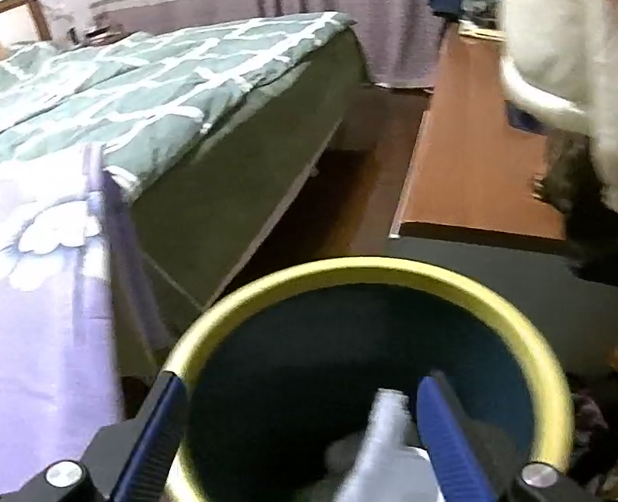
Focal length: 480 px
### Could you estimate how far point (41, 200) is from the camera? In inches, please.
13.9 in

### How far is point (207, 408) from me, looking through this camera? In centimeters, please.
28.9 cm

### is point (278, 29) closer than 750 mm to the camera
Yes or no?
No

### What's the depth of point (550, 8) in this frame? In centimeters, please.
25.2 cm

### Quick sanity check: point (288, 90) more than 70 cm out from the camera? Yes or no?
Yes

